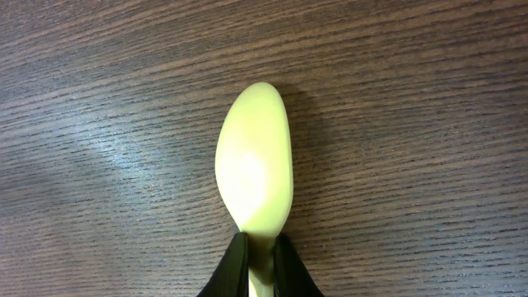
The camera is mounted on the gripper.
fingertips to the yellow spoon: 1.1 inches.
